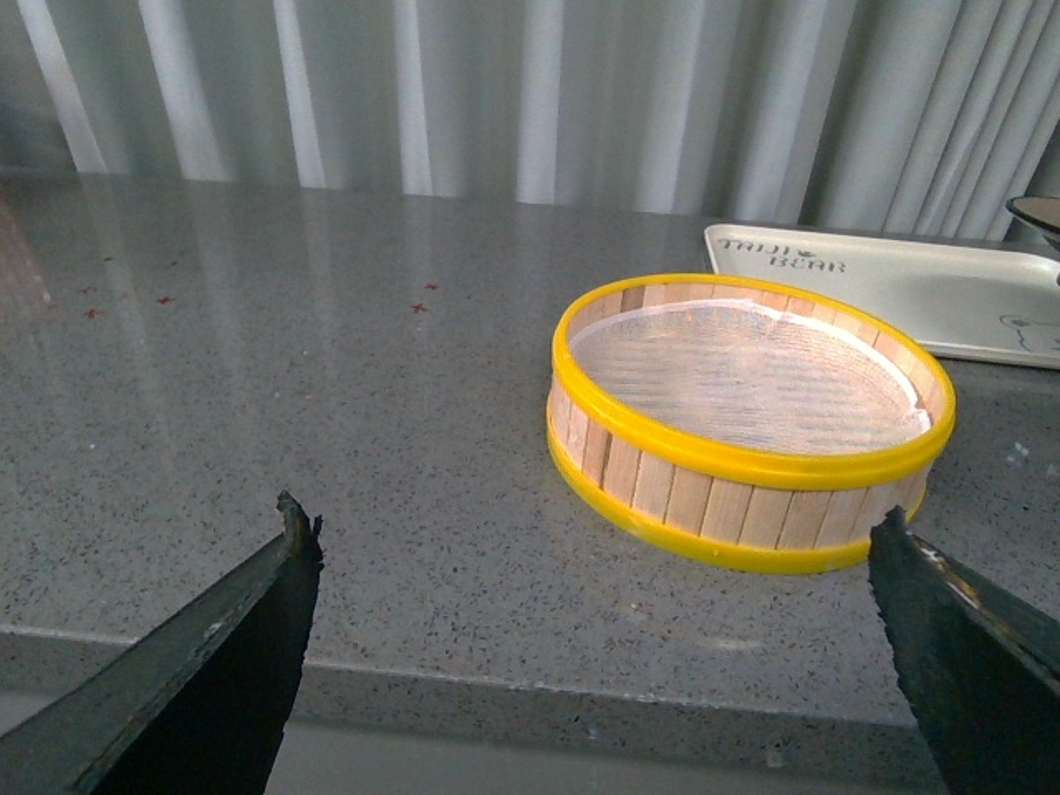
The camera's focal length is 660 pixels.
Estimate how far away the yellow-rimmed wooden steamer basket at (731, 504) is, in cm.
32.2
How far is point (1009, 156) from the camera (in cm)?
73.5
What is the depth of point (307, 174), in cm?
83.8
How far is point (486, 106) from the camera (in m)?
0.80
